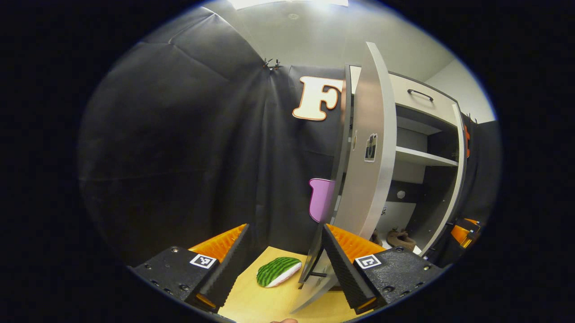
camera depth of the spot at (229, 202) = 51.9 cm
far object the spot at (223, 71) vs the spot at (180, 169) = The spot at (223, 71)
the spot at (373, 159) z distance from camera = 14.4 cm
